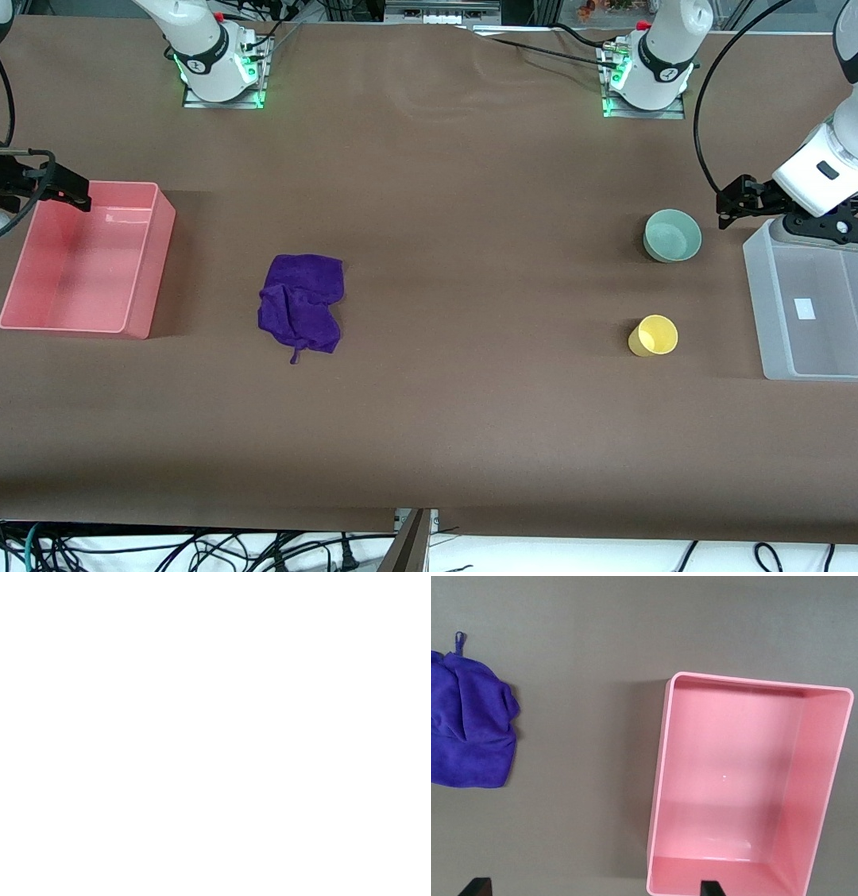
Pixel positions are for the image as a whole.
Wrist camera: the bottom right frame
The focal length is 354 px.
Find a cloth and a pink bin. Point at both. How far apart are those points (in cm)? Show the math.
Cloth: at (459, 718), depth: about 50.4 cm
Pink bin: at (659, 785), depth: about 49.2 cm
Gap across the image: about 30.0 cm
Depth gap = 50.4 - 49.2 = 1.2 cm
Distance = sqrt(gap across the image^2 + depth gap^2) = sqrt(30.0^2 + 1.2^2) = 30.0 cm
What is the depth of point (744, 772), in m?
0.581
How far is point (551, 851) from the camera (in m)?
0.611
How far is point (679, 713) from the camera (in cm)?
55.5
